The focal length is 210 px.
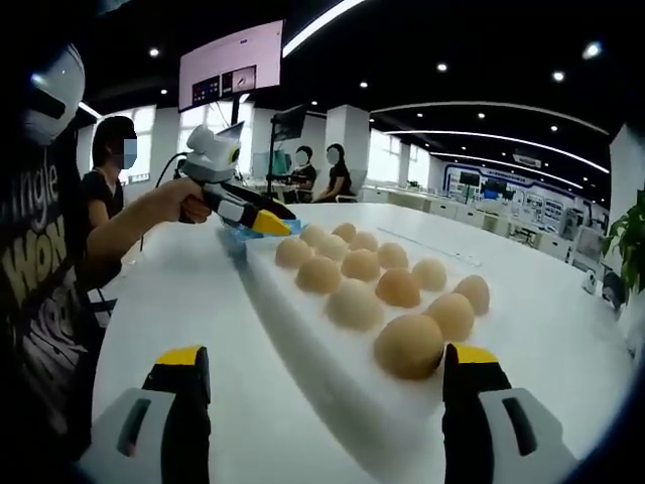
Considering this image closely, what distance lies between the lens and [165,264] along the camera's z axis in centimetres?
26.0

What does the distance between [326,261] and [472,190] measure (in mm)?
6201

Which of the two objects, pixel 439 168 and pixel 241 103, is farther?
pixel 439 168

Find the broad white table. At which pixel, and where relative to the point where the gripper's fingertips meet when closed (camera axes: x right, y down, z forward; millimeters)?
(181, 301), offset (-167, 1, 59)

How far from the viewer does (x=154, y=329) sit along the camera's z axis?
0.138 meters

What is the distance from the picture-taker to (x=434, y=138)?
16.831 feet

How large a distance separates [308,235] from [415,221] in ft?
1.952

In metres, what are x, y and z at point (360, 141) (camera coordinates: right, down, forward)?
(0.755, -2.372, 4.200)

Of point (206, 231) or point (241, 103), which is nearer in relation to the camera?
point (206, 231)

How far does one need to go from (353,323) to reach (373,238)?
166 millimetres

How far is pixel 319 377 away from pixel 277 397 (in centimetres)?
3.1

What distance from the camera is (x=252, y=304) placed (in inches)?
8.03

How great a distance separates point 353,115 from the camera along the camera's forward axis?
3.851 meters

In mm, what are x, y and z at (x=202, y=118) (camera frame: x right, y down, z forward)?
(-2601, -2760, 3278)

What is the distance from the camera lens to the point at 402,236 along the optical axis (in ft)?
1.683

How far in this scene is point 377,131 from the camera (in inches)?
207.07

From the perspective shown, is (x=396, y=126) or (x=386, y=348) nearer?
(x=386, y=348)

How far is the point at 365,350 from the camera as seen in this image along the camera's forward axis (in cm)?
11.4

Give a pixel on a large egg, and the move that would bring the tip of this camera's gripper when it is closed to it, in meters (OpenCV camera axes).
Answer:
(408, 346), offset (0.030, -0.007, -0.034)

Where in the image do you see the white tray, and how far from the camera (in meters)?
(333, 378), 0.105 meters
